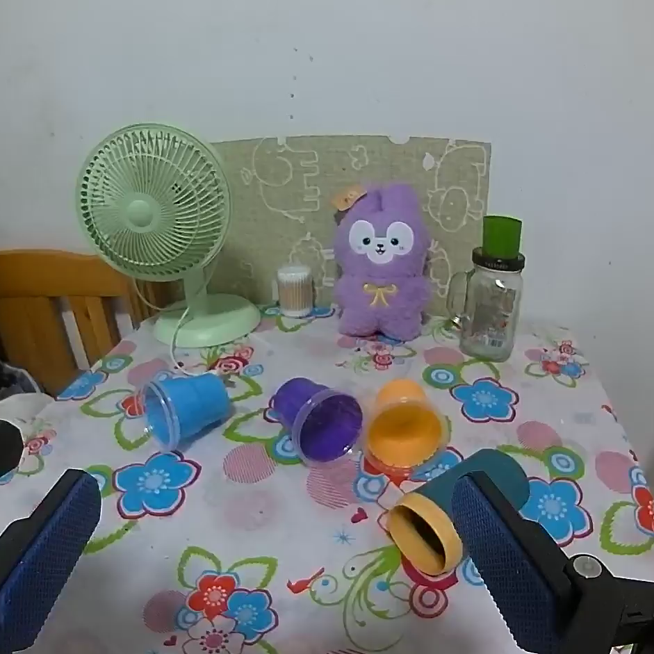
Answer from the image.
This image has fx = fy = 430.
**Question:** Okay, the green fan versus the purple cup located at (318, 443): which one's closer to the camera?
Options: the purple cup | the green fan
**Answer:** the purple cup

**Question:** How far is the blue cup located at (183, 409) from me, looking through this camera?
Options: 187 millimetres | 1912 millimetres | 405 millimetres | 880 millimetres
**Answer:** 405 millimetres

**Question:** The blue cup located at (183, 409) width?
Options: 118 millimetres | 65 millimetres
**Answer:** 65 millimetres

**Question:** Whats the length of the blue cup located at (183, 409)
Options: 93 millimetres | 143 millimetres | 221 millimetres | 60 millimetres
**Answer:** 93 millimetres

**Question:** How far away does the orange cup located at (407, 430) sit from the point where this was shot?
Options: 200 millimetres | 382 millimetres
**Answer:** 382 millimetres

